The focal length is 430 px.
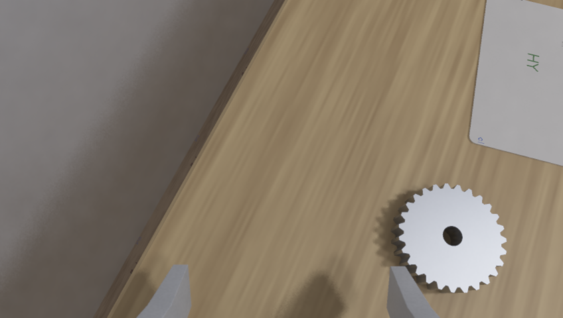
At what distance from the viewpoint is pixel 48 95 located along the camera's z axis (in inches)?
15.85

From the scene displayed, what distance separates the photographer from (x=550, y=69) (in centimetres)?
20.5

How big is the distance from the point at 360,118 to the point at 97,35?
0.346 m

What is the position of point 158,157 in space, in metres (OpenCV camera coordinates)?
(-0.211, -0.003, 0.730)

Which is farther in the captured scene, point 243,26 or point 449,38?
point 243,26

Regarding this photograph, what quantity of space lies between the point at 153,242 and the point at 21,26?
0.267m

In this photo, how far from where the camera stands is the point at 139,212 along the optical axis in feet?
2.489

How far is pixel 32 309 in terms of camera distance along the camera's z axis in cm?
54.5

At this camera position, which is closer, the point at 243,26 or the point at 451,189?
the point at 451,189

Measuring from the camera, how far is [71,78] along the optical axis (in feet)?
1.389

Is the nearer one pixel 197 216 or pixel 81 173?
pixel 197 216

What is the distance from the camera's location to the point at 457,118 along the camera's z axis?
195mm

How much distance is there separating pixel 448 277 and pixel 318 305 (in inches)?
2.00

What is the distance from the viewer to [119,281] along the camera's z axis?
2.565 ft

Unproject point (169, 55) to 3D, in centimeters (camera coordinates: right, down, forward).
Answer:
(-16.0, -14.7, 60.7)

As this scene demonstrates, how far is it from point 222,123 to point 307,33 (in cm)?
6.2

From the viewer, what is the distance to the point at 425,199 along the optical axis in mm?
171
